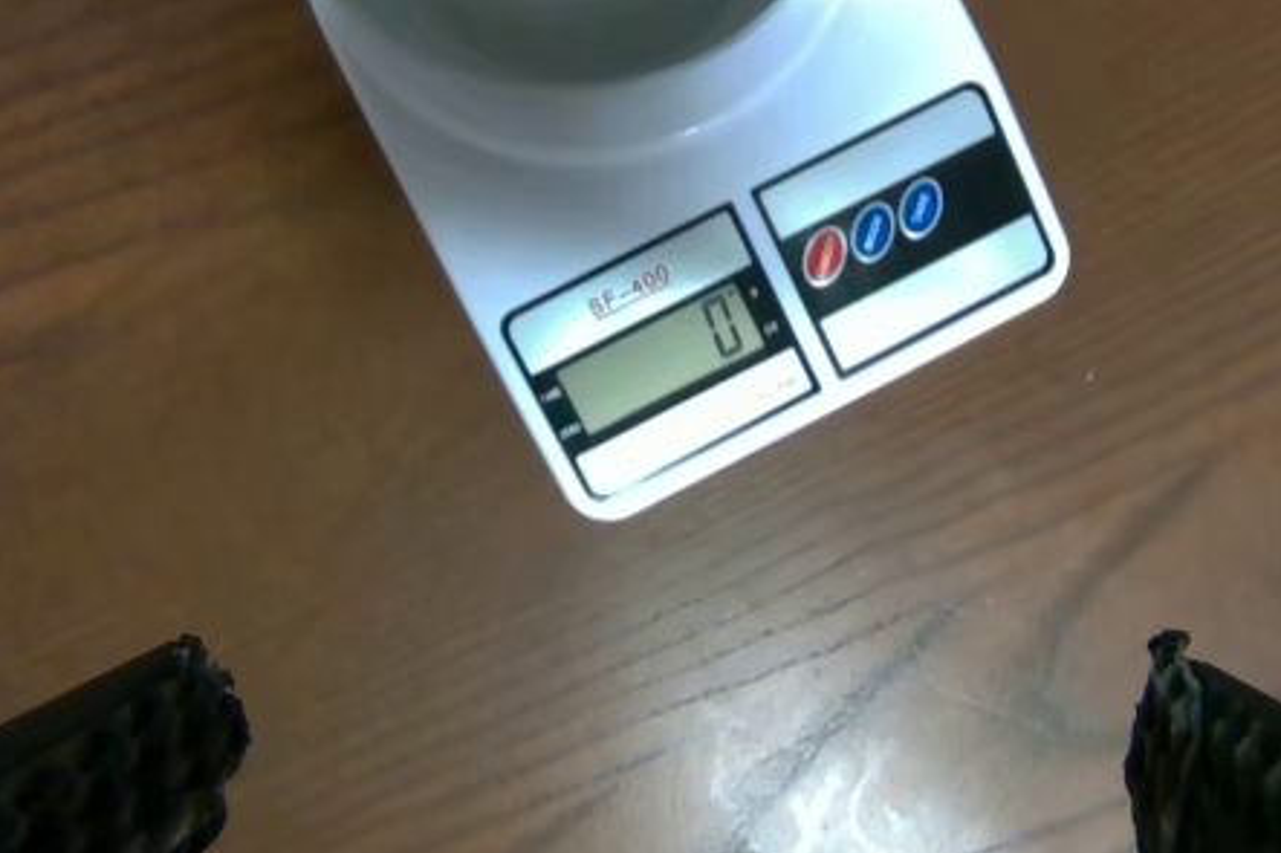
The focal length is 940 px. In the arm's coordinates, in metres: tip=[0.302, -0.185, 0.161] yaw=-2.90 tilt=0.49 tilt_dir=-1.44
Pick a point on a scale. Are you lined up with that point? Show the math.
Scale: at (738, 229)
Spot straight below the gripper: (652, 519)
Offset right in the picture ≈ 0.020 m
Offset up in the picture ≈ 0.077 m
Picture right, in the arm's axes = (cos(yaw), sin(yaw)) = (cos(-2.90), sin(-2.90)) = (-0.971, -0.239)
Picture up, in the arm's axes = (-sin(yaw), cos(yaw)) = (0.239, -0.971)
Move = offset right × picture right + offset up × picture up = 0.020 × (-0.971, -0.239) + 0.077 × (0.239, -0.971) = (-0.001, -0.080) m
Goal = tip + move = (0.302, -0.185) + (-0.001, -0.080) = (0.301, -0.265) m
Distance to move = √((-0.001)² + (-0.080)²) = 0.080 m
Lined up (within 0.02 m)? 0.080 ≥ 0.02, so no
